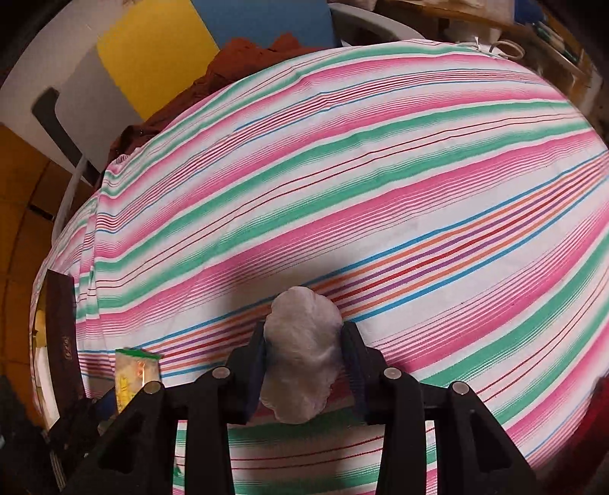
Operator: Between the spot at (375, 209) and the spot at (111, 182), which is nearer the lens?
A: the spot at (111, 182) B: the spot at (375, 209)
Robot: B
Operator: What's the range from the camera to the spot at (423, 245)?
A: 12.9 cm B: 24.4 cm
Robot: A
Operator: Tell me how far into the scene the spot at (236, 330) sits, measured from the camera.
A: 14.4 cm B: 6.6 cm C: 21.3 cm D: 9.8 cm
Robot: A
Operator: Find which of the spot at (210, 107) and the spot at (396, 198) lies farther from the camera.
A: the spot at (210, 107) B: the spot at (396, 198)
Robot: A
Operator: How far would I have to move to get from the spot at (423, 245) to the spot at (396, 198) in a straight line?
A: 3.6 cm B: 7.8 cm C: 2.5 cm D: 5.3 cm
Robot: A
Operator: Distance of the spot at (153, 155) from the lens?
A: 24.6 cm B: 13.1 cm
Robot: A
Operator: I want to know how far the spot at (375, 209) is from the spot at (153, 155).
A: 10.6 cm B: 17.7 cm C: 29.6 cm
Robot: C
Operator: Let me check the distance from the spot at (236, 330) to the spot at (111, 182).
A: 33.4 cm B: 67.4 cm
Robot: A
